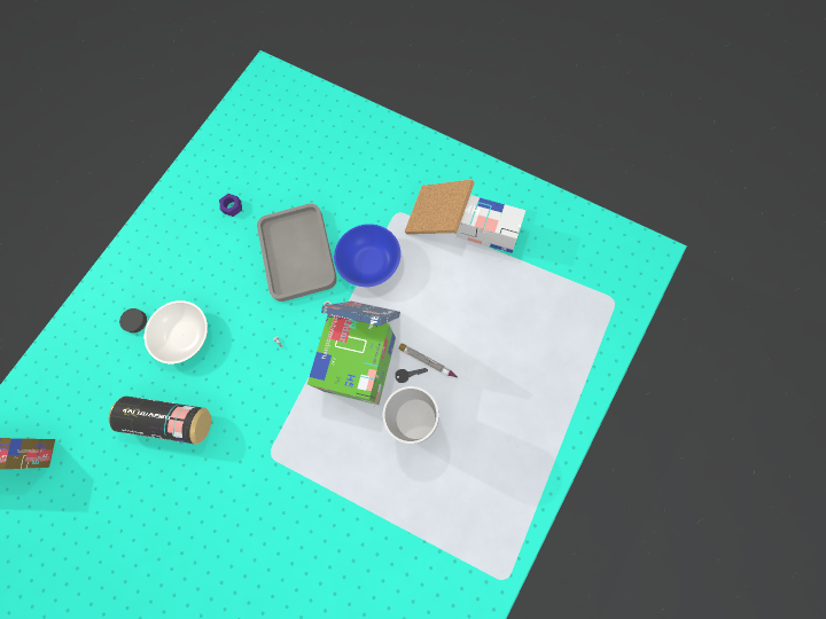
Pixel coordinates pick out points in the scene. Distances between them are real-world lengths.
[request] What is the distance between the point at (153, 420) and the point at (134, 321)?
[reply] ~18.2 cm
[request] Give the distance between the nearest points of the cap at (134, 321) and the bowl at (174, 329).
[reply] ~2.4 cm
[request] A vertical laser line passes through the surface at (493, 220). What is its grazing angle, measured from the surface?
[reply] ~90 degrees
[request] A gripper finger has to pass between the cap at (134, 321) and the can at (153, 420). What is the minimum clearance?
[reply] ~10.8 cm
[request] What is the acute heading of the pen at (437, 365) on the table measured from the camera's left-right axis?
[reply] ~30 degrees
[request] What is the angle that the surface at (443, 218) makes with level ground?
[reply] ~36 degrees
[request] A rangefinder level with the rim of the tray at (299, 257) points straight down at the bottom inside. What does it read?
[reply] ~1.1 cm
